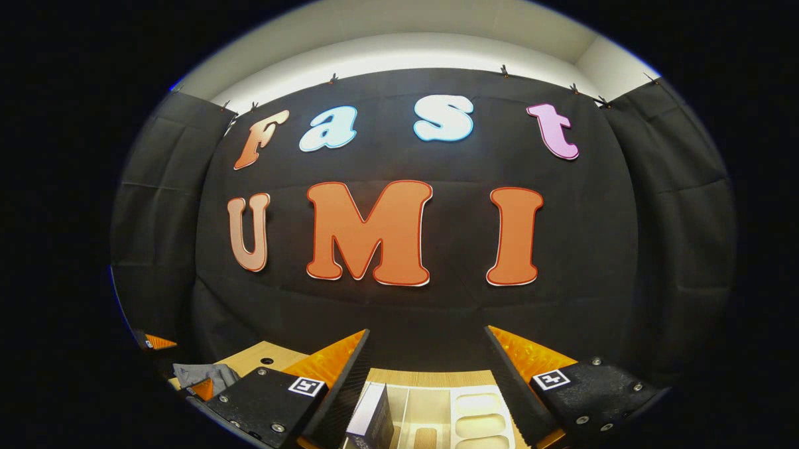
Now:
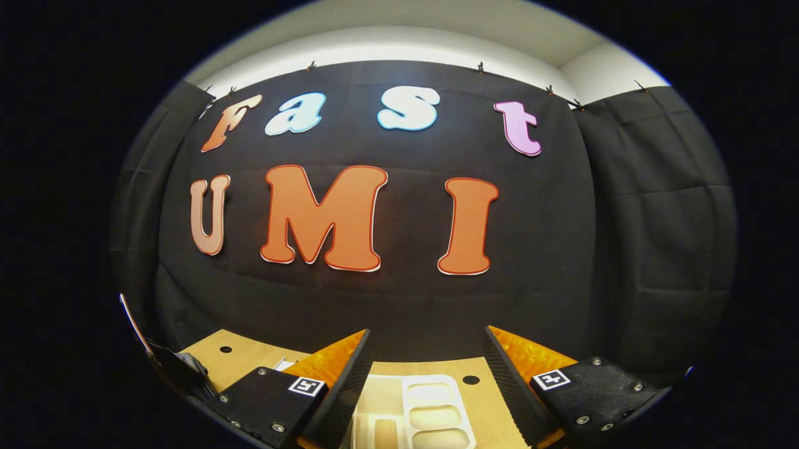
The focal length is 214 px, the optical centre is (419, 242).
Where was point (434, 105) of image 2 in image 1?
[469, 114]
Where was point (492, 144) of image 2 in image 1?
[531, 150]
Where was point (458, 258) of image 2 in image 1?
[506, 269]
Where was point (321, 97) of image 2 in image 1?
[353, 111]
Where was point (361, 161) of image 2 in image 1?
[403, 175]
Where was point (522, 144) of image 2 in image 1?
[560, 148]
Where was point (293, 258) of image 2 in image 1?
[341, 274]
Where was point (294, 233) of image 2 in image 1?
[340, 250]
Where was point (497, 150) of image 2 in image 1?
[537, 156]
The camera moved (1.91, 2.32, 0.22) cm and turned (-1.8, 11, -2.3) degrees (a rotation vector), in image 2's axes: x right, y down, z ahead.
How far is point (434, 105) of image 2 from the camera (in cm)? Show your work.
Match in image 1: (469, 114)
Lens distortion: too large to triangulate
Estimated depth ≈ 54.6 cm
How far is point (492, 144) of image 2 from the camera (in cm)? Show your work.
Match in image 1: (531, 150)
Lens distortion: too large to triangulate
Estimated depth ≈ 57.9 cm
